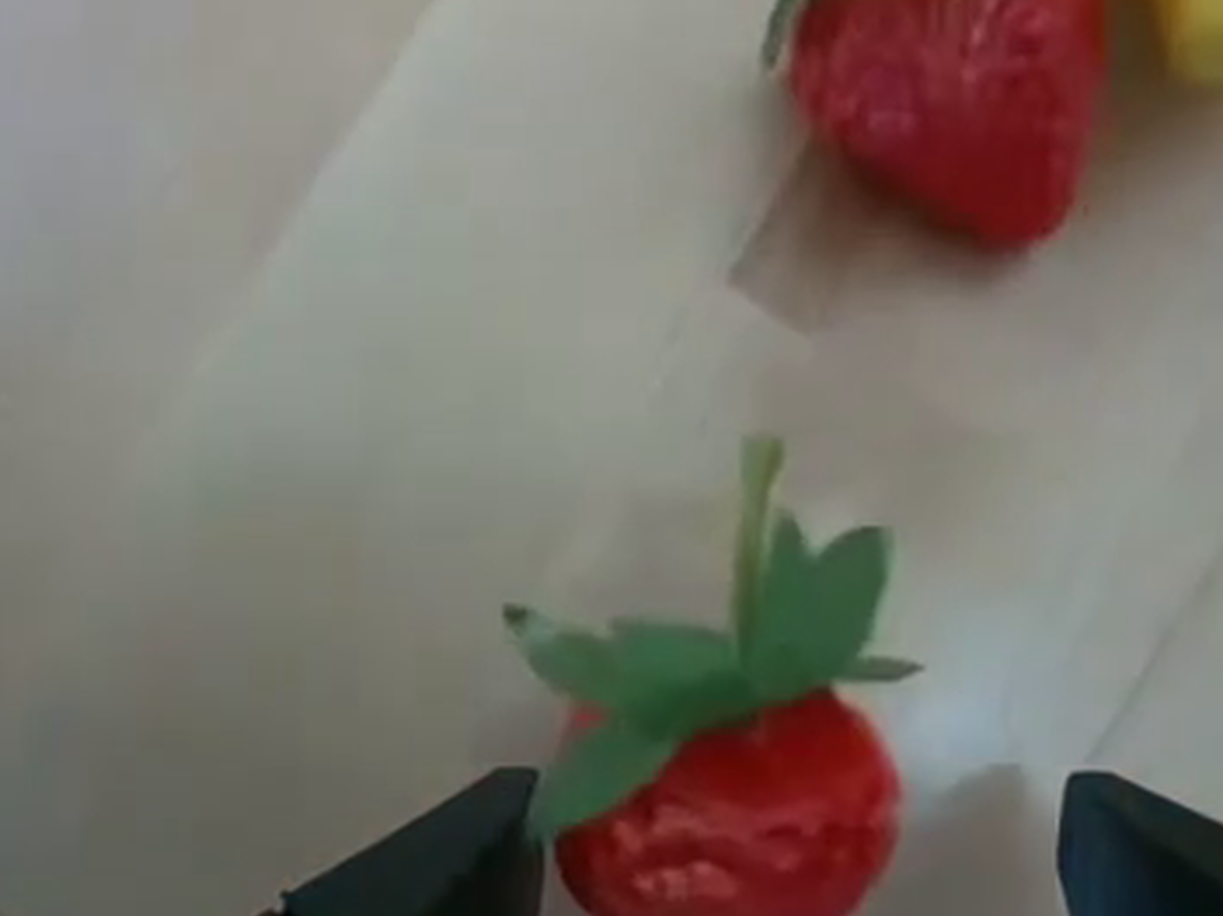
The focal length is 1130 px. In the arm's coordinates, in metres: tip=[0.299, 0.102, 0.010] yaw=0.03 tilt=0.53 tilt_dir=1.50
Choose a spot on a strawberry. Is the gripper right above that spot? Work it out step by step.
Strawberry: pixel (719, 788)
Where the gripper would land: (807, 816)
Offset right in the picture ≈ -0.010 m
Offset up in the picture ≈ 0.002 m
Picture right, in the arm's axes = (cos(yaw), sin(yaw)) = (cos(0.03), sin(0.03)) = (1.000, 0.030)
Picture up, in the arm's axes = (-sin(yaw), cos(yaw)) = (-0.030, 1.000)
Move = offset right × picture right + offset up × picture up = -0.010 × (1.000, 0.030) + 0.002 × (-0.030, 1.000) = (-0.010, 0.002) m
Goal = tip + move = (0.299, 0.102) + (-0.010, 0.002) = (0.289, 0.104) m
Length of the move = √((-0.010)² + 0.002²) = 0.010 m
Lined up (within 0.02 m)? 0.010 < 0.02, so yes
